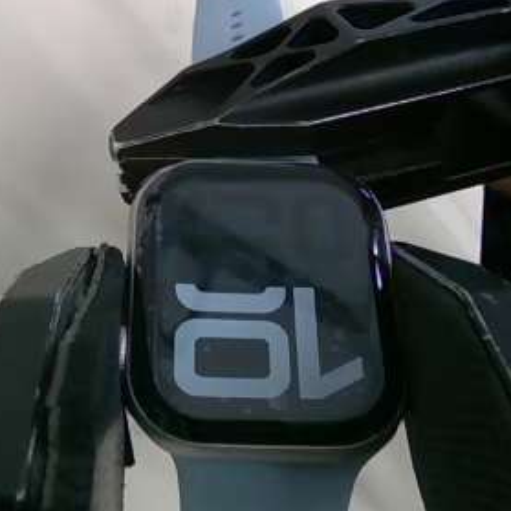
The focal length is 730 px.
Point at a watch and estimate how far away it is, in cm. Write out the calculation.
Location: (262, 370)
Edges: (132, 410), (400, 410)
Apparent span = 400 - 132 = 268 px
Physical span ~ 3.1 cm
Distance from the camera = focal length * physical span / apparent span = 730 * 3.1 / 268 = 8.4 cm
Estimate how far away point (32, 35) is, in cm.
19.9
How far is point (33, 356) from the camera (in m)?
0.067
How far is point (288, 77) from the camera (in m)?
0.103
